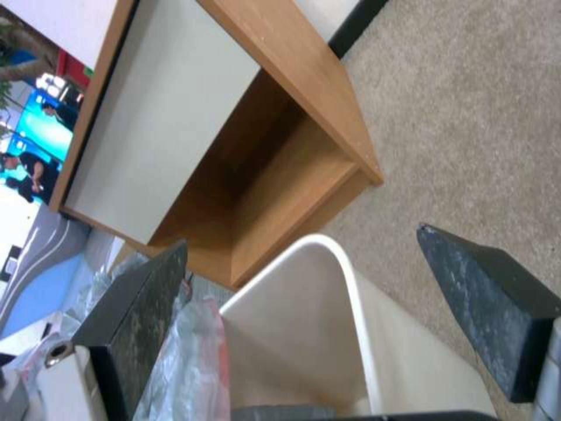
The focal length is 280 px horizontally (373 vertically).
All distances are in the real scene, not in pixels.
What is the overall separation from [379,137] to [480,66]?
186 mm

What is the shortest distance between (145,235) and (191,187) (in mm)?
191

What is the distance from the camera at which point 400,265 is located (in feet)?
1.53

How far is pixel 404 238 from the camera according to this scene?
47.5 centimetres

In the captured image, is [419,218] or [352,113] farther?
[352,113]

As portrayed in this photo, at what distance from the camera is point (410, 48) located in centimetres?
60.3

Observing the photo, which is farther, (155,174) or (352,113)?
(352,113)

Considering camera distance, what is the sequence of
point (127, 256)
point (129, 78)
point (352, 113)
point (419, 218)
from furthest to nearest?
1. point (127, 256)
2. point (352, 113)
3. point (419, 218)
4. point (129, 78)

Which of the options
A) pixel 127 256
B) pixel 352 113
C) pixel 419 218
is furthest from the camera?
pixel 127 256

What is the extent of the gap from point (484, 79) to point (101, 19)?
2.596ft

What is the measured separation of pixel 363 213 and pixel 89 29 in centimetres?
69.9

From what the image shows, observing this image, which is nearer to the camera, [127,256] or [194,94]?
[194,94]

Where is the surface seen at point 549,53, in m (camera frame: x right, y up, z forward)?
(0.377, 0.168, 0.405)

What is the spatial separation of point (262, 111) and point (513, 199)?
22.72 inches

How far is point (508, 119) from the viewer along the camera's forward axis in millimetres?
413

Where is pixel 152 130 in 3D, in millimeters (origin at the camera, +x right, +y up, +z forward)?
(-195, 91, 425)

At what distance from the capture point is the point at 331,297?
0.27 meters

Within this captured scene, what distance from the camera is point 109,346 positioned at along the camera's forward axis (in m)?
0.07

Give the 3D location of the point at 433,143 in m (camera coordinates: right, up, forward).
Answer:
(0.260, 0.088, 0.491)

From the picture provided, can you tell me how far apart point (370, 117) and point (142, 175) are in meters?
0.46

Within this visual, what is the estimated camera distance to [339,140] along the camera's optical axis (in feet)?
1.53

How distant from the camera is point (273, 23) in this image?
45.8cm

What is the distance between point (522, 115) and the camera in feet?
1.32
